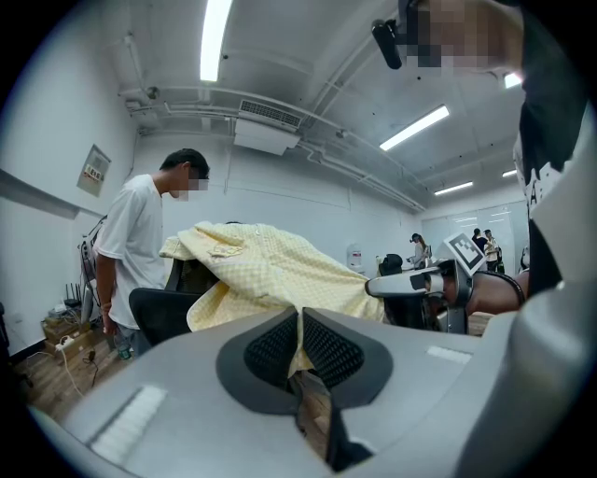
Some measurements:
The surface at <248, 195> vs the surface at <297, 182>: is the first one nearer the camera?
Answer: yes
In terms of distance from the camera, does the surface at <406, 241> exceed the surface at <256, 140>?
Answer: yes
So how far away from us is the surface at <395, 204> in this picture? Report lengths in feet.
Answer: about 13.7ft
How far is the surface at <301, 235> from where the picture was taken? Report lengths in feet.
Answer: about 8.6ft
Give me the range from the camera to the surface at <403, 202>. Report lengths in feet.
Answer: about 12.5ft
